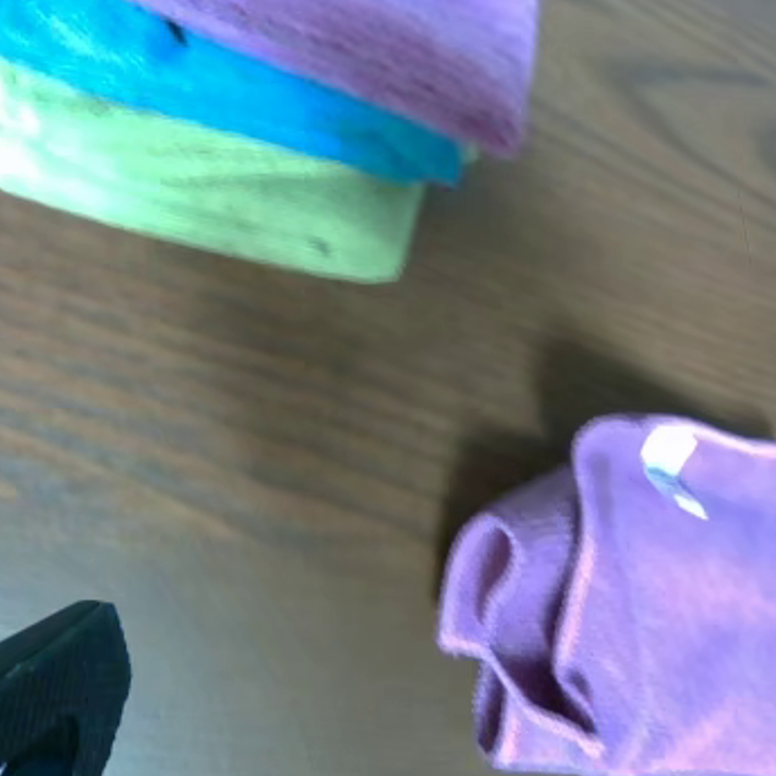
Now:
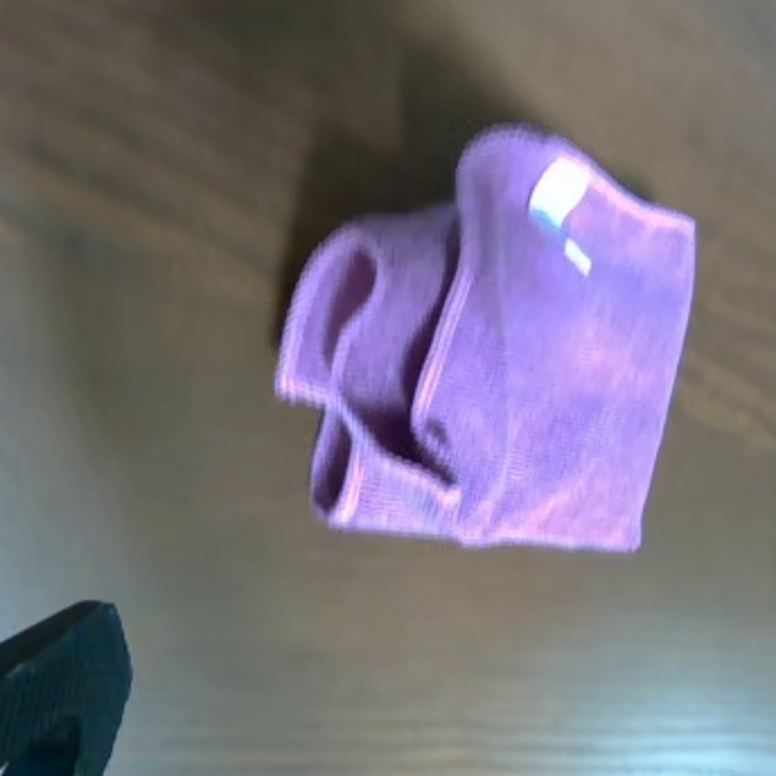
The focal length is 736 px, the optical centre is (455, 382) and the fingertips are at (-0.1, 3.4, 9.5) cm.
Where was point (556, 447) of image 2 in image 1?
[696, 685]
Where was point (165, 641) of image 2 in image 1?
out of view
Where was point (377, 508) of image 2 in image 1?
[533, 751]
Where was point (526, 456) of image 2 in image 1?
[668, 696]
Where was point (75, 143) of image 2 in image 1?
[280, 460]
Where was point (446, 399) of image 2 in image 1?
[583, 653]
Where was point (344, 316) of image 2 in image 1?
[490, 582]
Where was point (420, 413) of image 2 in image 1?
[562, 667]
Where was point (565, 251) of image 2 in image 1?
[679, 503]
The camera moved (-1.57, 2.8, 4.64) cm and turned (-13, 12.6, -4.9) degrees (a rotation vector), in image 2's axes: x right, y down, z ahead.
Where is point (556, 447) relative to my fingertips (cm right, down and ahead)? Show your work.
In image 1: (696, 685)
Lens distortion: small
Without the rotation = (696, 685) rotated by (13, -12.6, 4.9) degrees = (500, 506)
Parallax in y = 506 − 447 = 59 px
Pixels from centre = 506 − 382 = 124 px
Depth = (focal length × move down − pixels from centre × move ahead) ÷ parallax = (736 × 2.8 − 124 × 4.64) ÷ 59 = (2060.8 − 575.36) ÷ 59 = 1485.44 ÷ 59 = 25.2 cm
Right of the camera = (x − centre x) × depth ÷ focal length = (556 − 455) × 25.2 ÷ 736 = 3.5 cm
Down from the camera = (y − centre y) × depth ÷ focal length = (447 − 382) × 25.2 ÷ 736 = 2.2 cm
Offset = (right, down, depth) − fingertips = (3.5, 2.2, 25.2) − (-0.1, 3.4, 9.5) = (3.6, -1.2, 15.7) cm
Between the fingers? no
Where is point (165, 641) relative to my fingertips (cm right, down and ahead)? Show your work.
In image 1: out of view, so can't triangulate
Depth by eye ≈ 22.6 cm
Right of the camera = (x − centre x) × depth ÷ focal length = (165 − 455) × 22.6 ÷ 736 = -8.9 cm
Down from the camera = (y − centre y) × depth ÷ focal length = (641 − 382) × 22.6 ÷ 736 = 8.0 cm
Offset = (right, down, depth) − fingertips = (-8.9, 8.0, 22.6) − (-0.1, 3.4, 9.5) = (-8.8, 4.6, 13.1) cm
Between the fingers? no
